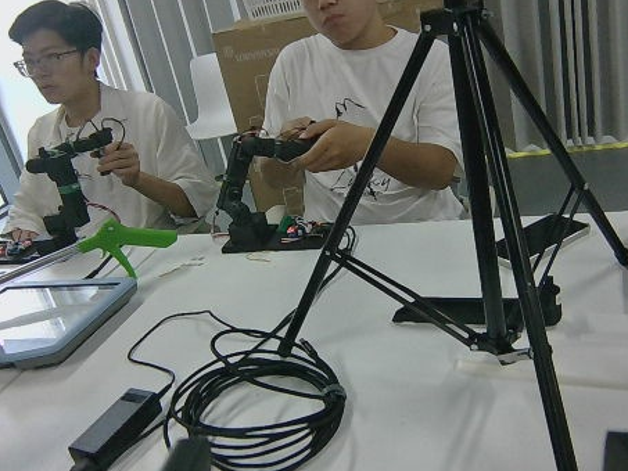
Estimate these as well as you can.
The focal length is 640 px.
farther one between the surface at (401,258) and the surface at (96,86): The surface at (96,86)
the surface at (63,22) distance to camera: 160 centimetres
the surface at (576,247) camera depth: 95 centimetres
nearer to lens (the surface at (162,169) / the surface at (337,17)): The surface at (337,17)
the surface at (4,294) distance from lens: 118 centimetres
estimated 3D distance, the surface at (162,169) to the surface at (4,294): 54 centimetres
